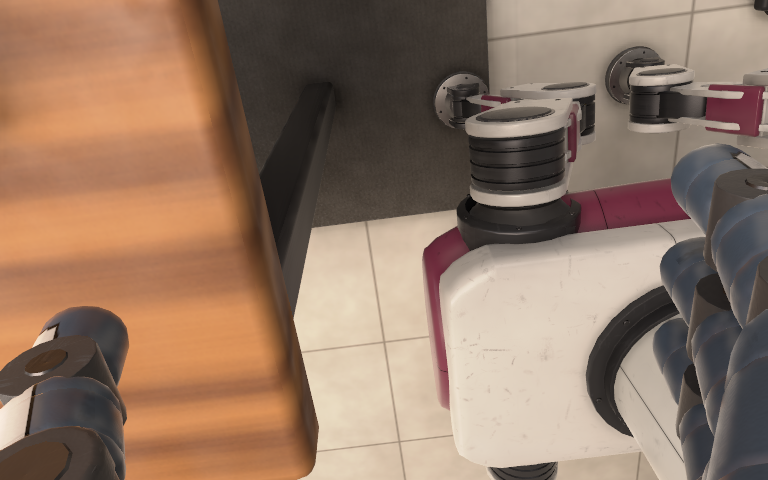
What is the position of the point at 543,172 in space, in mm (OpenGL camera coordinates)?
(146, 62, -493)

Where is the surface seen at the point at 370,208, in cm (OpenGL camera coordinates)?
(-2.6, 6.0, -103.1)

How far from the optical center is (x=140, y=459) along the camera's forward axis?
0.839 ft

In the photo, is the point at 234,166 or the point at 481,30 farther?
the point at 481,30

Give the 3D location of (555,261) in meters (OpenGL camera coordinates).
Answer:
(0.153, -0.019, -0.481)

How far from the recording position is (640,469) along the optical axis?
1393 millimetres

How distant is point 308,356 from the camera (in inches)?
47.13

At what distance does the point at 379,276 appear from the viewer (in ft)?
3.656

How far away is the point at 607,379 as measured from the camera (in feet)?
1.683

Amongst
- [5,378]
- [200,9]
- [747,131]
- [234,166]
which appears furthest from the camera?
[747,131]

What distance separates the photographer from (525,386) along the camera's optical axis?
1.749 ft

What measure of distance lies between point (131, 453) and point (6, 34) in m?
0.185

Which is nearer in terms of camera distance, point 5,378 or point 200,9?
point 5,378

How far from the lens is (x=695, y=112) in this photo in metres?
0.644

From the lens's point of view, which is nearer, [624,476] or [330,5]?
[330,5]

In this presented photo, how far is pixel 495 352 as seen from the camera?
1.684 feet

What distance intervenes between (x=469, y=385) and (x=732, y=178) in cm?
45.7

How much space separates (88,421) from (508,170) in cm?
44.0

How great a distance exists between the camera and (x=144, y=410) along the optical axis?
0.243 meters

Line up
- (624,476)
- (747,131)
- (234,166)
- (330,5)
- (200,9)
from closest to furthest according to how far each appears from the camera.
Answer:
(200,9)
(234,166)
(747,131)
(330,5)
(624,476)

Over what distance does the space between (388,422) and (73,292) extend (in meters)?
1.161

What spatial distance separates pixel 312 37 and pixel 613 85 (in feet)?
1.718

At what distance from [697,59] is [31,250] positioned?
1.057m
